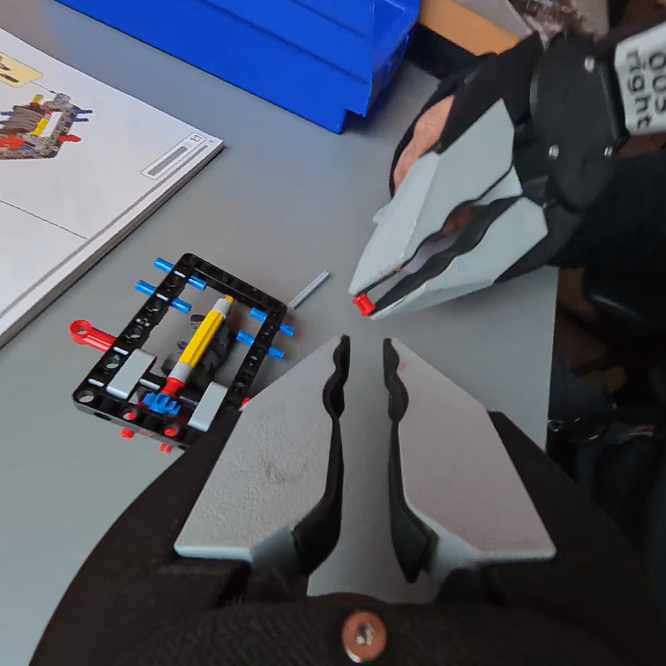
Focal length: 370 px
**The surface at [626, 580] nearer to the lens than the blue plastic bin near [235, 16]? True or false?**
true

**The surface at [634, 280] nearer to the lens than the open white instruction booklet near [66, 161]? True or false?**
false

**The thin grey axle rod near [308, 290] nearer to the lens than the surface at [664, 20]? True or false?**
false

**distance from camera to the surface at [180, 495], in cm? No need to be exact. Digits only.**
7

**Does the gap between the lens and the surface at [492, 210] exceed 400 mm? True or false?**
false

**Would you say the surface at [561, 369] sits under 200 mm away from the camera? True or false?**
false

